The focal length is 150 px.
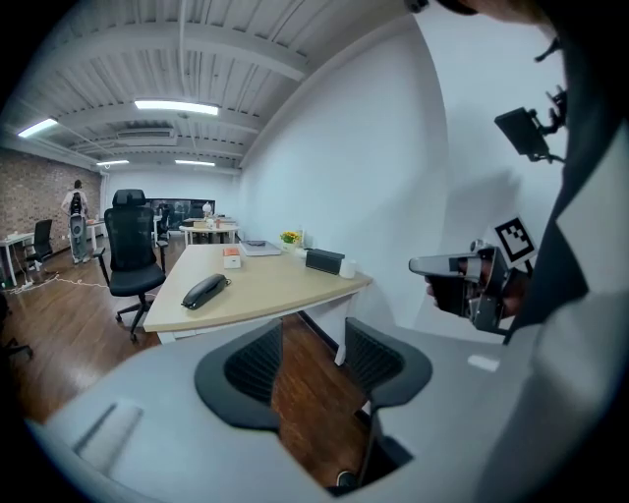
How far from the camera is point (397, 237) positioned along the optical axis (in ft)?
2.273

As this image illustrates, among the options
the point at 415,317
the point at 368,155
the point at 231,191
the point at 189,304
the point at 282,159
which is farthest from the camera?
the point at 231,191

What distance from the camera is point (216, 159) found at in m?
4.132

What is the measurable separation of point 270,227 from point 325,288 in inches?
66.80

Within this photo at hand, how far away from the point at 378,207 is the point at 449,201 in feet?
1.181

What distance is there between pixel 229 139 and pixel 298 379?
506.3 centimetres

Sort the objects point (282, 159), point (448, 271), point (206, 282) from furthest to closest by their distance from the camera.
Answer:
1. point (282, 159)
2. point (206, 282)
3. point (448, 271)

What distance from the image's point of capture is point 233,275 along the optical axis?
64.3cm

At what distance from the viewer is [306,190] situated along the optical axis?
134.7 cm

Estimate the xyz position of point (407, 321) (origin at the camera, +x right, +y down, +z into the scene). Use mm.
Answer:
(473, 368, 644)

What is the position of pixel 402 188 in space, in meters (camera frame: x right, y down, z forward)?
(0.438, -0.311, 0.649)

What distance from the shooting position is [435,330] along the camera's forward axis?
52.1 cm

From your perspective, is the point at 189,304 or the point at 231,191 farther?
the point at 231,191

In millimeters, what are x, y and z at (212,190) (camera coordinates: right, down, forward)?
(-3531, -2081, 4340)

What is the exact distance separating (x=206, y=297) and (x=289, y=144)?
1909 millimetres

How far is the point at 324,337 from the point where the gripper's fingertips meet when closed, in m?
1.296

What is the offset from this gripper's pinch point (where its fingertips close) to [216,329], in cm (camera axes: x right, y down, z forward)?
(-31.2, 19.4, 26.8)

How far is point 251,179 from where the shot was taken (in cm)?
318.1

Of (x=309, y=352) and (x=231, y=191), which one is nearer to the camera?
(x=309, y=352)

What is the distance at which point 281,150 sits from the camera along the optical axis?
1794 mm

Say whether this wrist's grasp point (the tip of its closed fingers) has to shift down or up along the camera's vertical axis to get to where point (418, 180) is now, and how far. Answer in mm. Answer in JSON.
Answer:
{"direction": "up", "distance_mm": 383}

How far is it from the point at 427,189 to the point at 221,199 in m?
5.782

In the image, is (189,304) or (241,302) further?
(241,302)

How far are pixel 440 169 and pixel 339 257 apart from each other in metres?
0.664

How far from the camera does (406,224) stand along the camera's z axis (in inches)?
25.61

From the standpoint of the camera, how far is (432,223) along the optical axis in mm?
547

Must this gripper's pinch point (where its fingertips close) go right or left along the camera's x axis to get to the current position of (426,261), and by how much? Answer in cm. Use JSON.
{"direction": "right", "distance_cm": 17.0}
